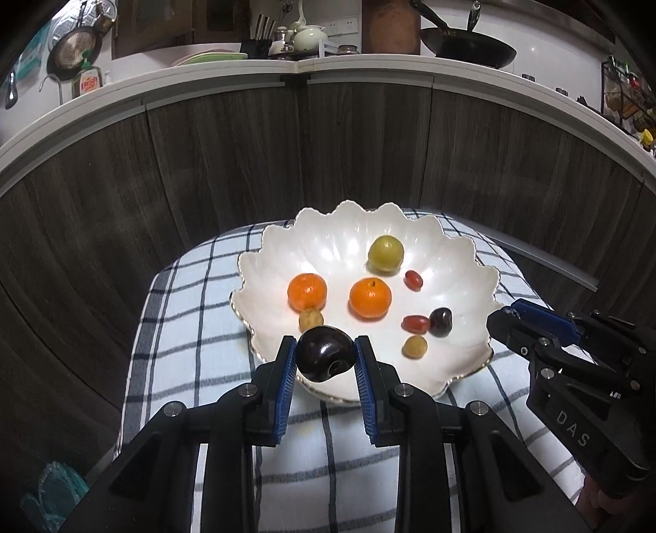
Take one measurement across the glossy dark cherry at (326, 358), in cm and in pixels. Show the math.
Actual size: about 2.5 cm
Opposite edges: (313, 327), (335, 376)
Size in the image = sqrt((335 - 313)^2 + (376 - 327)^2) = 54 px
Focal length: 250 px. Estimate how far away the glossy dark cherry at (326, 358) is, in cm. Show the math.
Distance from the camera = focal length * actual size / size in the image = 250 * 2.5 / 54 = 11.6 cm
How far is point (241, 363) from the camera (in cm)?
23.8
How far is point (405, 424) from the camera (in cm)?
6.2
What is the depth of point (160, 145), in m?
0.358
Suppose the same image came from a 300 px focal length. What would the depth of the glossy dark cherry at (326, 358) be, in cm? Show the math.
Distance from the camera = focal length * actual size / size in the image = 300 * 2.5 / 54 = 13.9 cm
